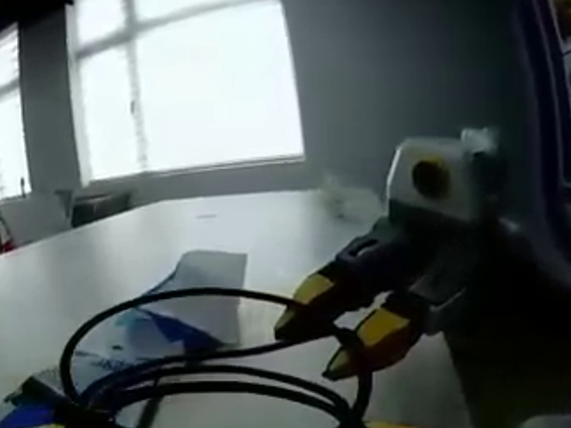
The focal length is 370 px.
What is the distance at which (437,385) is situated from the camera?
25.5cm

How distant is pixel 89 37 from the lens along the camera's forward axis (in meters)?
2.56

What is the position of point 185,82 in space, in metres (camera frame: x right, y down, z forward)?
(-0.678, -0.953, 2.452)

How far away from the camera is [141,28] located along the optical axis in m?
2.45

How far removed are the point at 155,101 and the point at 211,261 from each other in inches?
95.95

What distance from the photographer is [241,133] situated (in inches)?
95.25

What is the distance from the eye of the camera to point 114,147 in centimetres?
266.5

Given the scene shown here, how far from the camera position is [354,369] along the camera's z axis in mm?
173

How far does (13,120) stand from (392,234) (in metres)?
3.91

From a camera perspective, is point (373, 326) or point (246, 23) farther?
point (246, 23)

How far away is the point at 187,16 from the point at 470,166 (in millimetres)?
2695

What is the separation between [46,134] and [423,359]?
11.217ft

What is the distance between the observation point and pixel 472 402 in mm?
226

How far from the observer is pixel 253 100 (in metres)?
2.37

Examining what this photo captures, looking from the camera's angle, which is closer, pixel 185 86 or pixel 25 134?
pixel 185 86

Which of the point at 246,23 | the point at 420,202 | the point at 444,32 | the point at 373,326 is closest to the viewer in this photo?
the point at 373,326

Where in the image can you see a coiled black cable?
(197,399)

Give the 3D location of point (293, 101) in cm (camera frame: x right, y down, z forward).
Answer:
(6.6, -72.3, 231.1)
